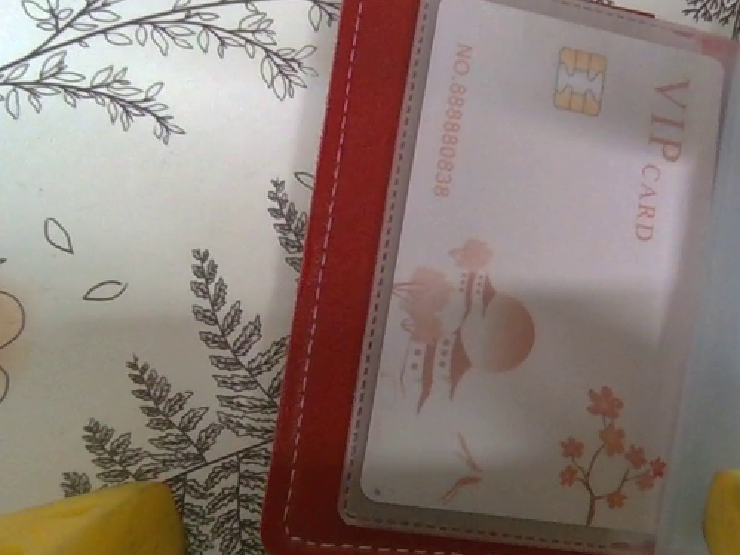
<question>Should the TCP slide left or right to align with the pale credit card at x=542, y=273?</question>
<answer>right</answer>
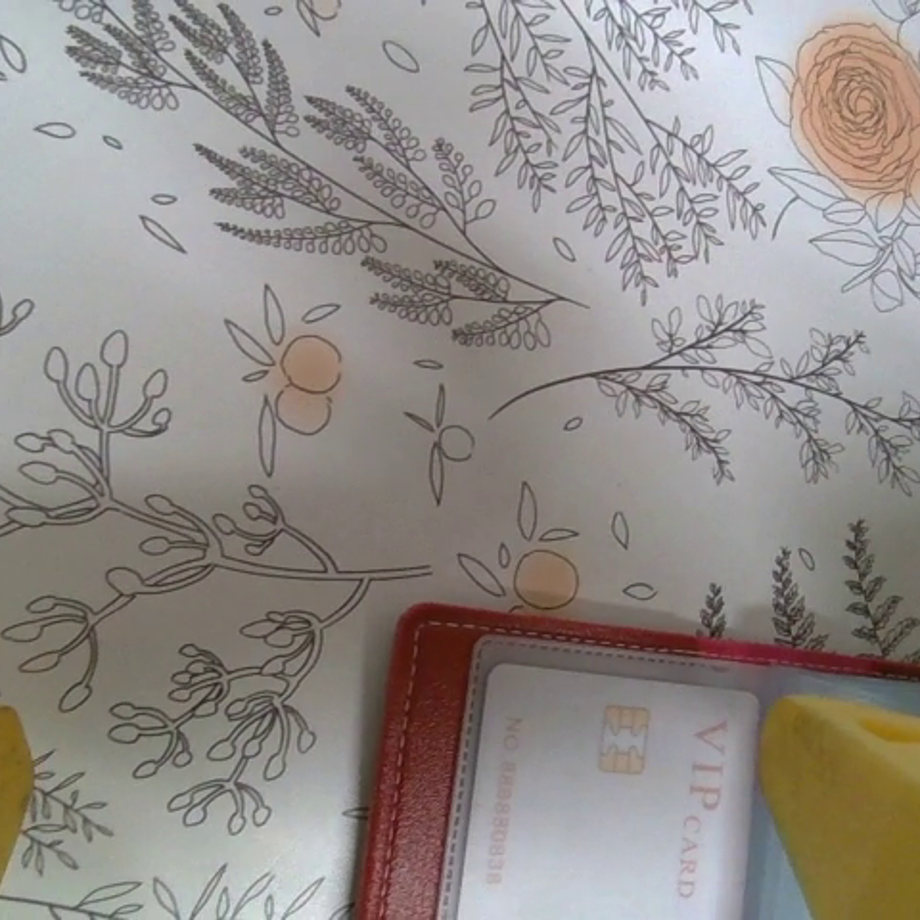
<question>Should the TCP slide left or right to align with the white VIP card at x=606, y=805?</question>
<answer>right</answer>
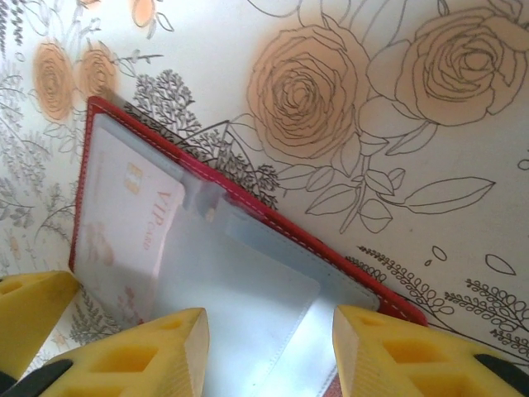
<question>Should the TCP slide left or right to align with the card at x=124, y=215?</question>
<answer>left</answer>
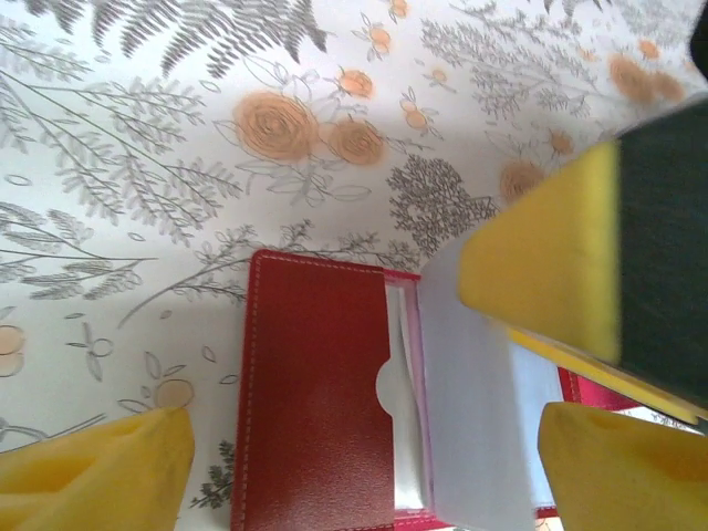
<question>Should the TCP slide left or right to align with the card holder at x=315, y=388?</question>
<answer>left</answer>
